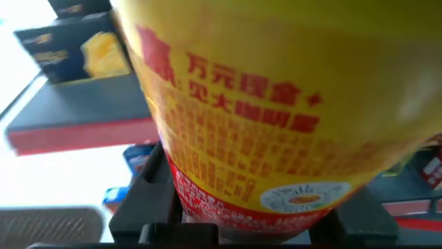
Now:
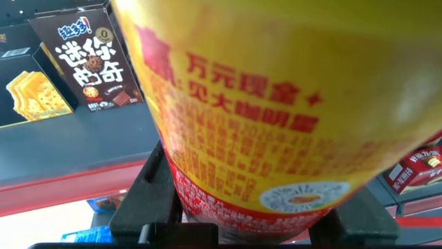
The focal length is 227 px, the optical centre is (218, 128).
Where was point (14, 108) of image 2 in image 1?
[86, 66]
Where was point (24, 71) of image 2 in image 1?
[99, 32]
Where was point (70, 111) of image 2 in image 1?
[127, 72]
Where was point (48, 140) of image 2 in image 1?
[111, 93]
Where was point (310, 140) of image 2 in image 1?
on the gripper
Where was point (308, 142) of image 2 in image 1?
on the gripper
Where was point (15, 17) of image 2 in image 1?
out of view
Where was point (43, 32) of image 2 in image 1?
out of view
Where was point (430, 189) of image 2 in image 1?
out of view
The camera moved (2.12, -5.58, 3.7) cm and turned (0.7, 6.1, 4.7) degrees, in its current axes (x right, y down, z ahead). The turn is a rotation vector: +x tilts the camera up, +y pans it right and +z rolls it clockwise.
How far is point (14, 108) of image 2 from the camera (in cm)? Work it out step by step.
In image 1: (86, 66)
Lens distortion: small
Without the rotation = (86, 66) rotated by (-0.7, -6.1, -4.7) degrees = (47, 77)
Shift in x = 47 − 14 = 33 px
Pixels from centre = 47 − 218 = -171 px
Depth = (focal length × move right − pixels from centre × move ahead) ÷ shift = (227 × 2.12 − (-171) × 3.7) ÷ 33 = (481.24 − (-632.7)) ÷ 33 = 1113.94 ÷ 33 = 33.8 cm
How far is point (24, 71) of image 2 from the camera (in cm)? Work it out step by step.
In image 1: (99, 32)
Lens distortion: small
Without the rotation = (99, 32) rotated by (-0.7, -6.1, -4.7) degrees = (59, 41)
Shift in x = 59 − 24 = 35 px
Pixels from centre = 59 − 218 = -159 px
Depth = (focal length × move right − pixels from centre × move ahead) ÷ shift = (227 × 2.12 − (-159) × 3.7) ÷ 35 = (481.24 − (-588.3)) ÷ 35 = 1069.54 ÷ 35 = 30.6 cm
